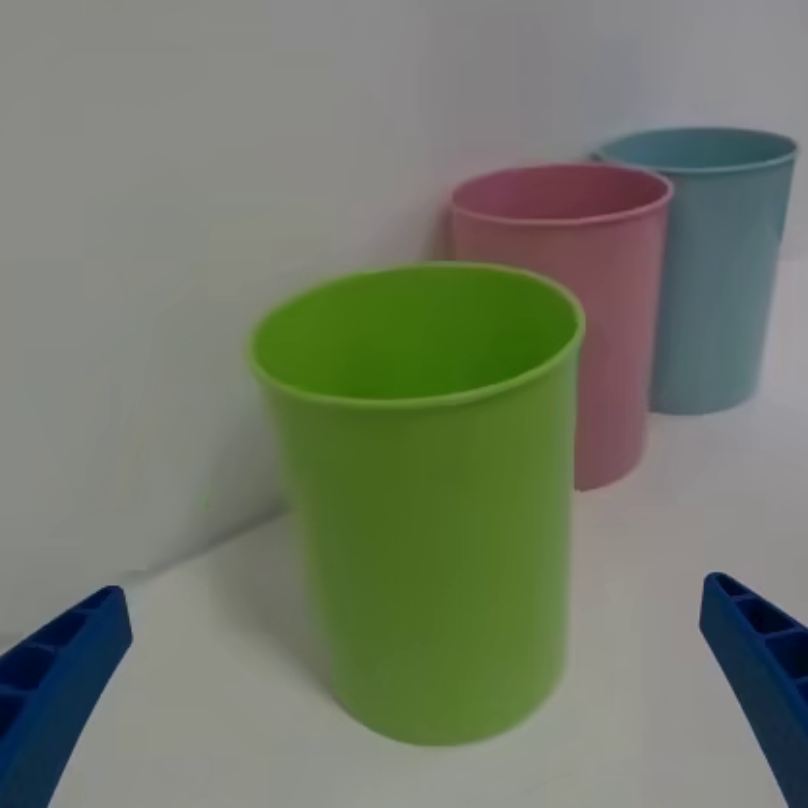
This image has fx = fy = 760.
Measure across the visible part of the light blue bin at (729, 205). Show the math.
Physical size: about 26.9 cm
Opposite edges: (697, 128), (697, 412)
Size in pixels = 412 - 128 = 284 px
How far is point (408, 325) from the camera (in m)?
0.453
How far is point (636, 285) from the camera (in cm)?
53.4
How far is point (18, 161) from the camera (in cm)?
42.0
